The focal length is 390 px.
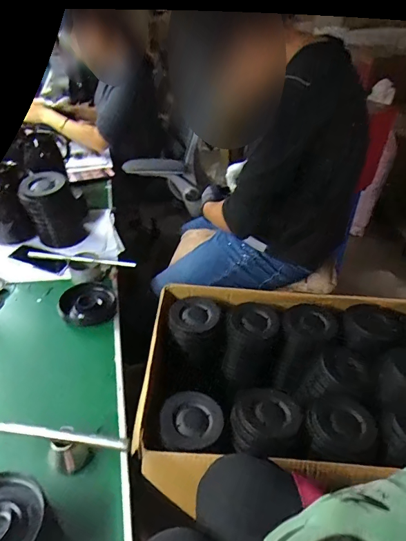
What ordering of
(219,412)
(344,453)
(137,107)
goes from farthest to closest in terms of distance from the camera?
(137,107) → (219,412) → (344,453)

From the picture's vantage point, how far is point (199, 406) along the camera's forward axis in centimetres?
71.6

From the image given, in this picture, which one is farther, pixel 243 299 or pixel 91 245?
pixel 91 245

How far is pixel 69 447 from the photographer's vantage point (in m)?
0.590

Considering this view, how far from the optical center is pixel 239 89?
40.37 inches

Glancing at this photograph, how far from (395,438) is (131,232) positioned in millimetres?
1829

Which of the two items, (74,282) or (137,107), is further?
(137,107)

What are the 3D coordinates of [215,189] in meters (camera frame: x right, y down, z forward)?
(0.039, -0.247, 1.199)

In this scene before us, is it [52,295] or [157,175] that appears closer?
[52,295]

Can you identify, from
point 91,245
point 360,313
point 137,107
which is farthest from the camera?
point 137,107

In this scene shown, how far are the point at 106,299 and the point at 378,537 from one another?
2.412 feet

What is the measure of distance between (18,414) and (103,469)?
0.645ft

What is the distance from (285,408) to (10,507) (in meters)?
0.444

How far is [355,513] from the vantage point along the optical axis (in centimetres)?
27.0

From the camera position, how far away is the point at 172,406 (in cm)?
70.4

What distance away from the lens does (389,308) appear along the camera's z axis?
0.910m

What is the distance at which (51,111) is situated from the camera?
1482mm

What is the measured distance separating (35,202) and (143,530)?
0.763m

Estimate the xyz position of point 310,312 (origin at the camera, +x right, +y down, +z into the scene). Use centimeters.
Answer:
(24.8, 9.7, 91.1)

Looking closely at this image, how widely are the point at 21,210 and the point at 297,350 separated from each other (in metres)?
0.797

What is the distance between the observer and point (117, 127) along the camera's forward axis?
1574 mm

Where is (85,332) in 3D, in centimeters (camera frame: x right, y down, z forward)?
(-24.7, 13.2, 83.1)

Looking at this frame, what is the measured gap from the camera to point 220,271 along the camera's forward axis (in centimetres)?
109.5
